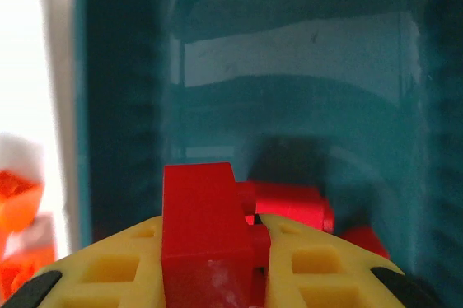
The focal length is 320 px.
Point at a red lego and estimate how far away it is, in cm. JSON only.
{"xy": [212, 250], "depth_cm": 6.5}
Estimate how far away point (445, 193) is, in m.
0.142
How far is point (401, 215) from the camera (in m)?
0.159
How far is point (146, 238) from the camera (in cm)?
7.6
